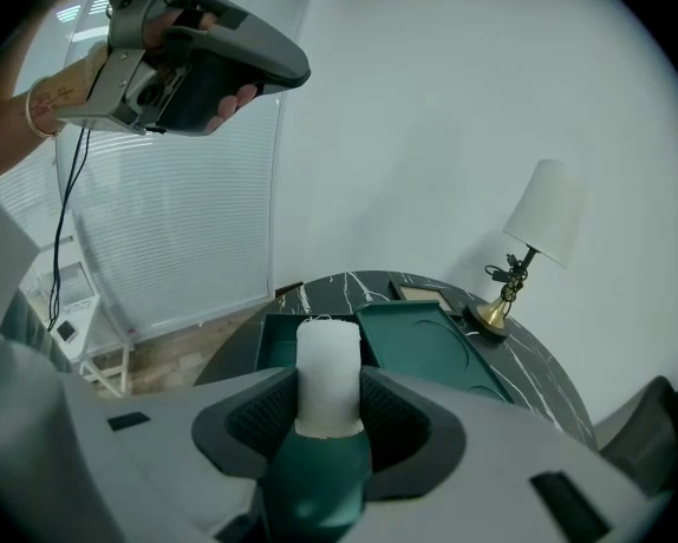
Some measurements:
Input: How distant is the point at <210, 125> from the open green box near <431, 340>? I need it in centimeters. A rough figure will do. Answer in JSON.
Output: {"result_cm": 32}
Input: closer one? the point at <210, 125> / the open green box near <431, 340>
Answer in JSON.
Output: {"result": "point at <210, 125>"}
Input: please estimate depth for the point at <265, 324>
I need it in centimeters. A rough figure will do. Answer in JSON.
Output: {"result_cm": 18}
